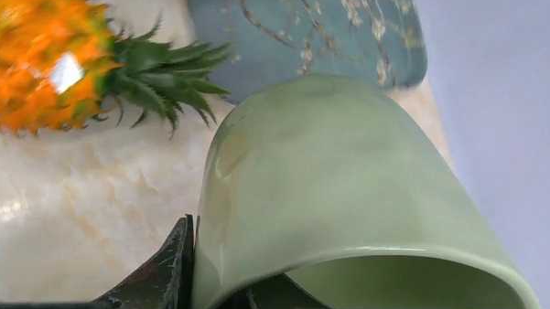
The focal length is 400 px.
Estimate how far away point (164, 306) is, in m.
0.069
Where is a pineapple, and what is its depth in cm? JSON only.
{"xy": [15, 23], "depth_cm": 20.7}
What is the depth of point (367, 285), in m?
0.149
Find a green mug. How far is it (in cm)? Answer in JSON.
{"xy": [339, 208], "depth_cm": 9.1}
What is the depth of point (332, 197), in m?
0.094
